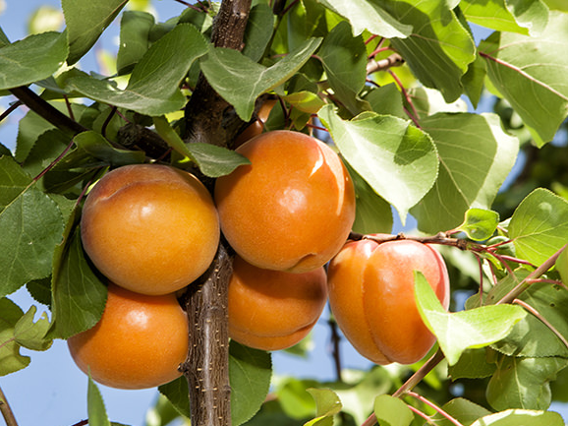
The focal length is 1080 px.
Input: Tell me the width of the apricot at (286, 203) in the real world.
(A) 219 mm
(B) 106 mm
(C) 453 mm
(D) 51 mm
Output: (D) 51 mm
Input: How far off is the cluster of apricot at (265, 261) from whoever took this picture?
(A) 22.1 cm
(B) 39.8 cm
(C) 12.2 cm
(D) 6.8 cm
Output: (B) 39.8 cm
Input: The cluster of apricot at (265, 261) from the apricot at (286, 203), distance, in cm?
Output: 2.5 cm
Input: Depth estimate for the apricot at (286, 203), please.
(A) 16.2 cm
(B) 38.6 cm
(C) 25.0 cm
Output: (B) 38.6 cm
